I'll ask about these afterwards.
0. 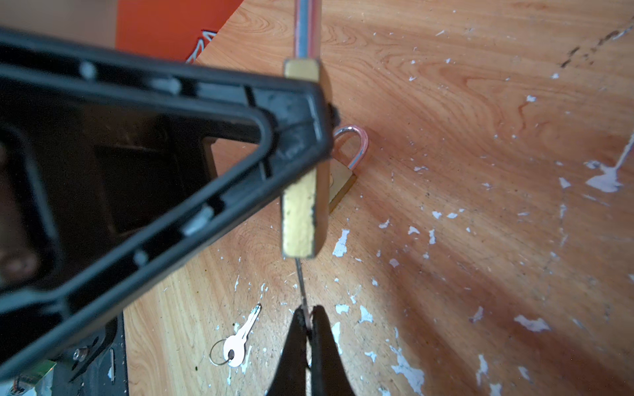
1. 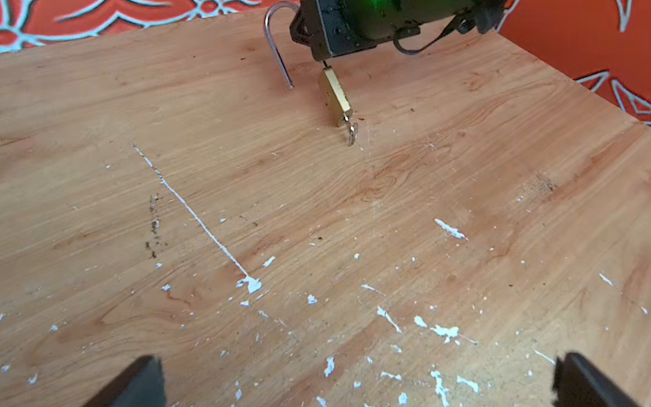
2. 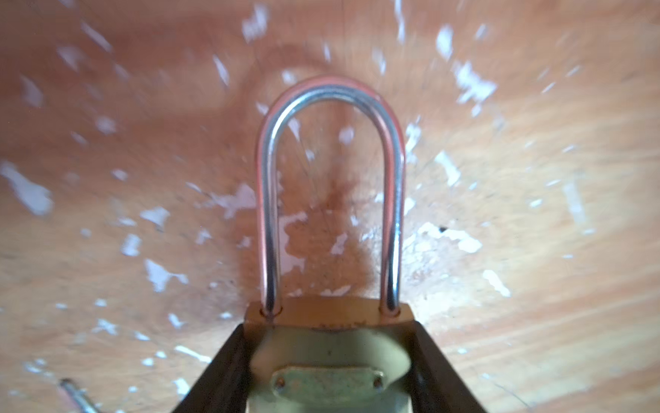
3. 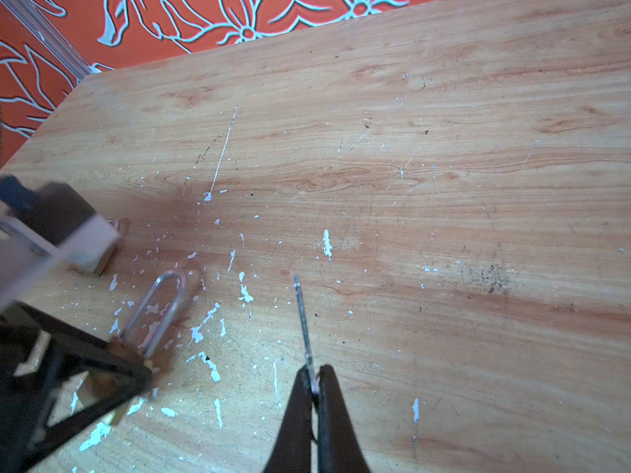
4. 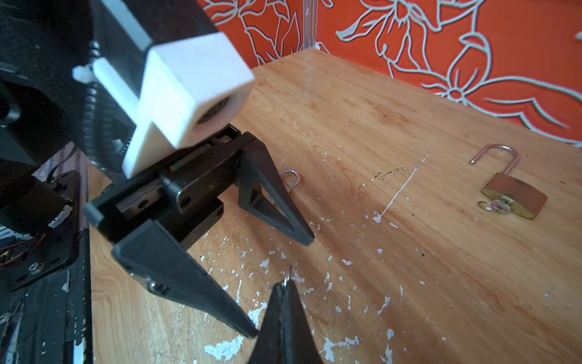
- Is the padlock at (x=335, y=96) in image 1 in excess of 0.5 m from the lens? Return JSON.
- {"answer": false}
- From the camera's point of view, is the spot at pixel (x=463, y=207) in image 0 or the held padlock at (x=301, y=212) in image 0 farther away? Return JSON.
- {"answer": "spot at pixel (x=463, y=207) in image 0"}
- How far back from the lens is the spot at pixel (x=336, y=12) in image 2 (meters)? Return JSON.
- {"answer_m": 0.090}
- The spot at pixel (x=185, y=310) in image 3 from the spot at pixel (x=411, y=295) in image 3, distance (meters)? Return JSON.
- {"answer_m": 0.215}
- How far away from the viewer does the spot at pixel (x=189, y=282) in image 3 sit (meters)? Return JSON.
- {"answer_m": 0.282}
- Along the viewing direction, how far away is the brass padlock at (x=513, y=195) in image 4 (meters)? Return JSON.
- {"answer_m": 0.275}
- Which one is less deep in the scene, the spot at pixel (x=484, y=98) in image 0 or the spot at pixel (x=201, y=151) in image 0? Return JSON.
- {"answer": "spot at pixel (x=201, y=151) in image 0"}
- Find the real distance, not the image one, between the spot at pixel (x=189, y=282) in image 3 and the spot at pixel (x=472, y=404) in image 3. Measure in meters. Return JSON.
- {"answer_m": 0.264}
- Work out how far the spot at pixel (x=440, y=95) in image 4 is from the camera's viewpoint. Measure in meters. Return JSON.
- {"answer_m": 0.500}
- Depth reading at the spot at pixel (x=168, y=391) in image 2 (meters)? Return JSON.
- {"answer_m": 0.120}
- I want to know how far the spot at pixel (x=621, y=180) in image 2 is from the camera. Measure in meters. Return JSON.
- {"answer_m": 0.124}
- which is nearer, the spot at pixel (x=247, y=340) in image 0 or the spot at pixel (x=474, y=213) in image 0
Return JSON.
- {"answer": "spot at pixel (x=474, y=213) in image 0"}
